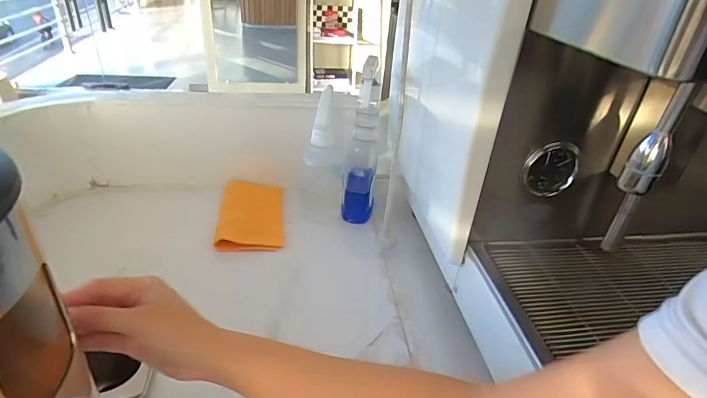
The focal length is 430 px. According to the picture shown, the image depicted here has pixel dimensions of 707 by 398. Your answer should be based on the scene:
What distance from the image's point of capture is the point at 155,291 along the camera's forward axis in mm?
334

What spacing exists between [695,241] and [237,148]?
2.134ft

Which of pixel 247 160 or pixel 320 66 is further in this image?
pixel 320 66

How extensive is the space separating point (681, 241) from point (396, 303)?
1.117ft

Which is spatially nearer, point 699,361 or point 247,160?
point 699,361

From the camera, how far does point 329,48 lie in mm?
2646

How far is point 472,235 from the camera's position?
0.47 m

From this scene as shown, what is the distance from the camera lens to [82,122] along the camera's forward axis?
63.1cm

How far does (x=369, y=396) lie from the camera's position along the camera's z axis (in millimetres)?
300

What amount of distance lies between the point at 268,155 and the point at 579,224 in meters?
0.49

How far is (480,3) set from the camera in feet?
1.47

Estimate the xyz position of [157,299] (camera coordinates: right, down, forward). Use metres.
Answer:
(-0.151, 0.078, 0.329)

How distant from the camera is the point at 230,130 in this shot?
2.279 feet

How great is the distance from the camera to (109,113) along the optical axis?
636 mm

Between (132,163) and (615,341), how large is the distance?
0.70 m

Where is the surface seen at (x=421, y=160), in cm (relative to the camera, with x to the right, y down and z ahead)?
(9.8, -5.5, 61.6)

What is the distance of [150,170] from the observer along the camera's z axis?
2.362 feet

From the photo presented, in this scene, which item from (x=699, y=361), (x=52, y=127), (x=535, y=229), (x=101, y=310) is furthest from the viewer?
(x=52, y=127)

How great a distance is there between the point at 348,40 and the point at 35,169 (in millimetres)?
2316

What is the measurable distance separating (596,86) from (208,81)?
8.071ft

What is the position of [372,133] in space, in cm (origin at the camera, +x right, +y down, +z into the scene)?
(2.7, -9.4, 61.6)

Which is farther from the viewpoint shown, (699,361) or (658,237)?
(658,237)

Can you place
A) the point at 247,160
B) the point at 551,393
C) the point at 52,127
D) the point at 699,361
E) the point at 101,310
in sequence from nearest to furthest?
the point at 699,361 < the point at 551,393 < the point at 101,310 < the point at 52,127 < the point at 247,160
